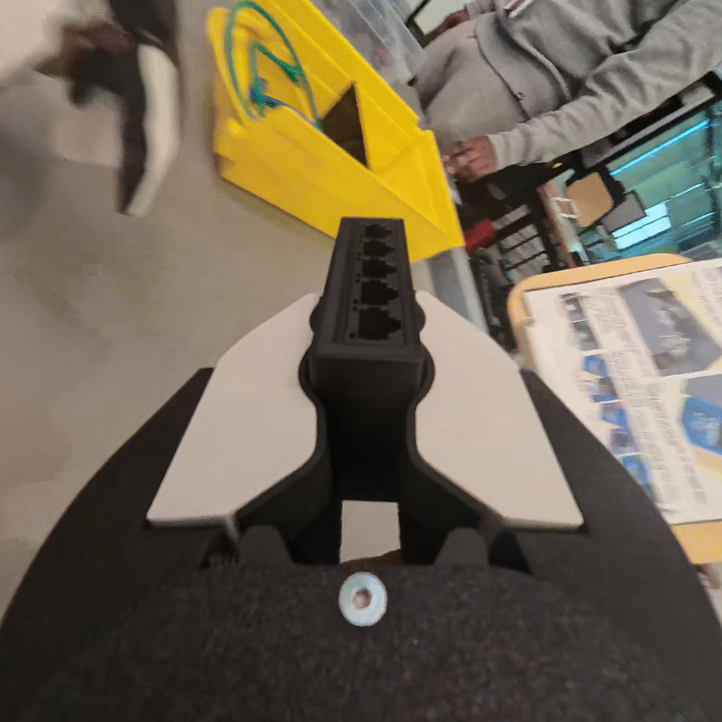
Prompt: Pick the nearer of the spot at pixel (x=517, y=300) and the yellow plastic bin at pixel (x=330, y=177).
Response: The yellow plastic bin at pixel (x=330, y=177) is closest.

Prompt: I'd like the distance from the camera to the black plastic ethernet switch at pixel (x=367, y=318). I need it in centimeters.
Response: Estimated at 9.6 centimeters.

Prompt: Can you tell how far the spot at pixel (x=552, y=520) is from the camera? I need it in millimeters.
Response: The camera is 64 millimeters from the spot at pixel (x=552, y=520).

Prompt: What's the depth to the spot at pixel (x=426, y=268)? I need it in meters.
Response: I'd say 0.634 meters.

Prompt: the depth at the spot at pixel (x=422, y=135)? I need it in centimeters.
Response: It's about 54.4 centimeters away.

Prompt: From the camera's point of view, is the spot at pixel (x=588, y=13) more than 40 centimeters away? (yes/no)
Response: Yes.

